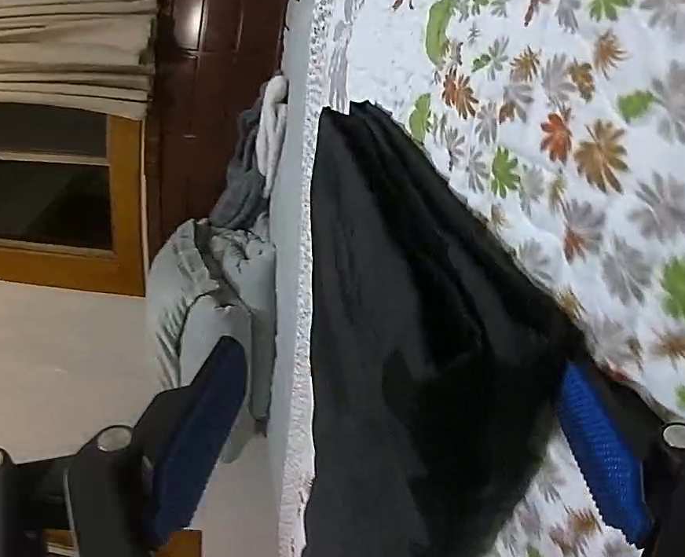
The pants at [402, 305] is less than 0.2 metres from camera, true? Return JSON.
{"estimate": true}
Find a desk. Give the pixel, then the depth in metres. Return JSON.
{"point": null, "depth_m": null}
